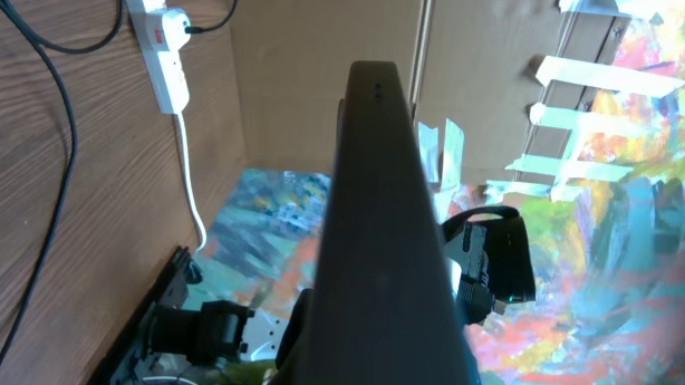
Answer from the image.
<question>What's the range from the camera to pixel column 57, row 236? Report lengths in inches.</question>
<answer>Approximately 15.1 in.</answer>
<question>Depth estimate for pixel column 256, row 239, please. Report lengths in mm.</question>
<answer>It's 1185 mm away.</answer>
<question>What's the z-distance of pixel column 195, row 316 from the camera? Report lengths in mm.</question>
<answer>Maybe 546 mm.</answer>
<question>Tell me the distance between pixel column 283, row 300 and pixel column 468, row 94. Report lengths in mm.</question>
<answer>roughly 955 mm</answer>
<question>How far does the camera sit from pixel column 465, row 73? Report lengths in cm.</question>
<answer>83.5 cm from the camera.</answer>
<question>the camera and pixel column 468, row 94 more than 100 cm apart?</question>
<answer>no</answer>
